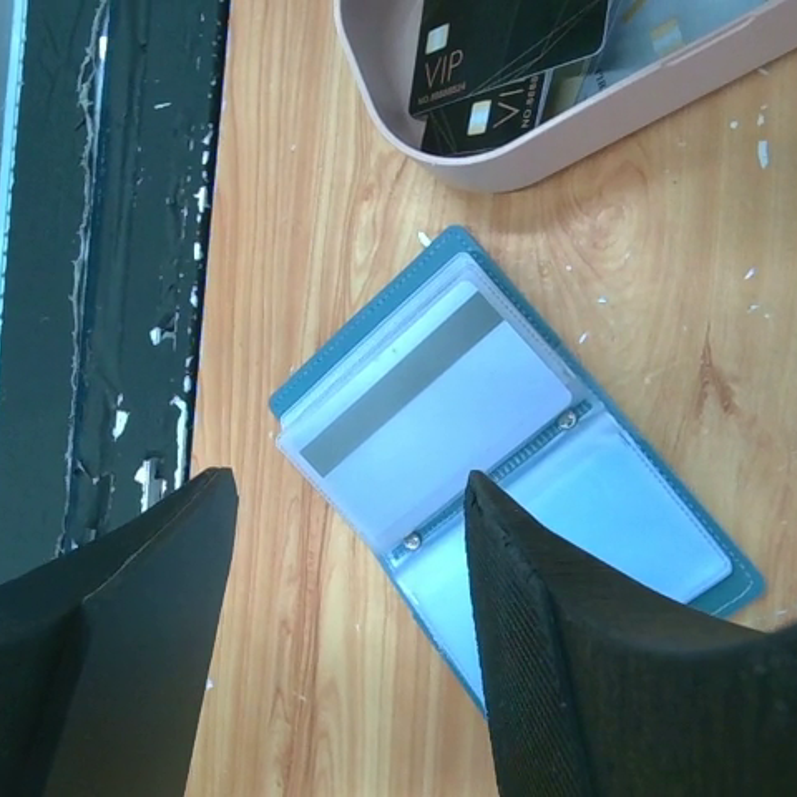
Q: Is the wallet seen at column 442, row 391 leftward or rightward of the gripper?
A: The answer is right.
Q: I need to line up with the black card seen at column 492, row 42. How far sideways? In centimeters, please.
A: About 4.6cm right.
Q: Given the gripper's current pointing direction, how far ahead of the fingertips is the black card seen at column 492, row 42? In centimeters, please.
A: Still 16.1cm.
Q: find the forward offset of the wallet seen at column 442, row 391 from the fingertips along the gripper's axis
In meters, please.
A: Looks like 0.077m.
